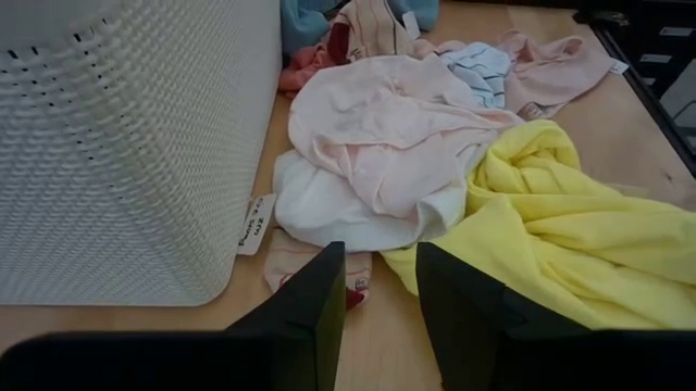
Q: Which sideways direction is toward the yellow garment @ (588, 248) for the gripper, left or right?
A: right
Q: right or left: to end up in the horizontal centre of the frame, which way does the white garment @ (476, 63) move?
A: left
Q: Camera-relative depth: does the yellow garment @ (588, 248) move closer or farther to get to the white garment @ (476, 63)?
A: farther
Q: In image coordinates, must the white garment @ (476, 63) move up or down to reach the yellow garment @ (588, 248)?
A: down
